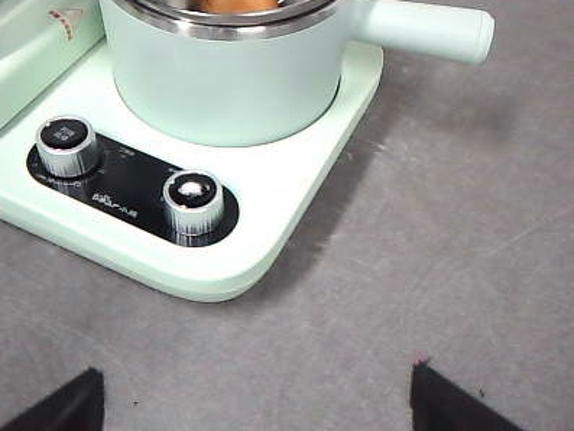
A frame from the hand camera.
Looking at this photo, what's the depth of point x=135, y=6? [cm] Looks like 34.4 centimeters.
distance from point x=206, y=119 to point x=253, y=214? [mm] I get 64 millimeters.
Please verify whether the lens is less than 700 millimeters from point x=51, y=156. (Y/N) Y.
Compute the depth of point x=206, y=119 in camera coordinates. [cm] Close to 38.4 centimeters.
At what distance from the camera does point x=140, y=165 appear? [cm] Around 38.6 centimeters.
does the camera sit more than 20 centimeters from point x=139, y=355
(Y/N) Y.
